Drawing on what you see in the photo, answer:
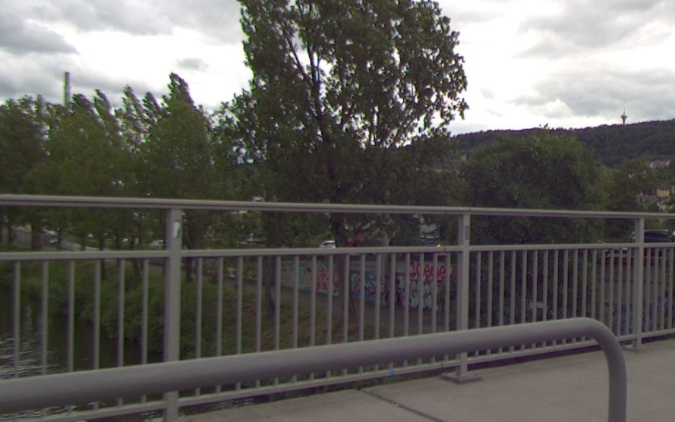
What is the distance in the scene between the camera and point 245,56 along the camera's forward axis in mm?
45156

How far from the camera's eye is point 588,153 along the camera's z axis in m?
37.6

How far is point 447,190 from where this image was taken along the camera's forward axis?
47067mm

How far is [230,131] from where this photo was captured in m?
58.3

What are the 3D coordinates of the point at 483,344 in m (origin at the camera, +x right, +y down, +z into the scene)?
(6.71, 5.97, 34.22)

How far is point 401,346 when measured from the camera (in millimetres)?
44005

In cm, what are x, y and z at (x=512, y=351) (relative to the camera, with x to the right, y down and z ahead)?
(917, 713, 3879)

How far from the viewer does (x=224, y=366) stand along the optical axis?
50.5m

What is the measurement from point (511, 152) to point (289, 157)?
47.0 ft

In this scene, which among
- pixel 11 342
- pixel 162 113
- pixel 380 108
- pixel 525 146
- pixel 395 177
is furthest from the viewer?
pixel 162 113

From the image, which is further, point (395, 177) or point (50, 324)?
point (395, 177)

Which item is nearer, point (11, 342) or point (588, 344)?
point (11, 342)

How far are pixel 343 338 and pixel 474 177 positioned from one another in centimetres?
1772

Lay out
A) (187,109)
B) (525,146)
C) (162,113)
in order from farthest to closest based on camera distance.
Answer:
(162,113) → (187,109) → (525,146)

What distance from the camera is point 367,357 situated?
44.9 meters

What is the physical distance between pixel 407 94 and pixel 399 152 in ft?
32.3

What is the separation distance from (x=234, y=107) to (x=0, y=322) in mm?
56293

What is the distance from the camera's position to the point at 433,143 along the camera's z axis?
47.5m

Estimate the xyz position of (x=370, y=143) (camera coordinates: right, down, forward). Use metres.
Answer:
(2.02, -3.78, 44.34)

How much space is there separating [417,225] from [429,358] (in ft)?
62.1

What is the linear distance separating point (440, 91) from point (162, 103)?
3824 centimetres

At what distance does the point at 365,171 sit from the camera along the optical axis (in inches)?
1728
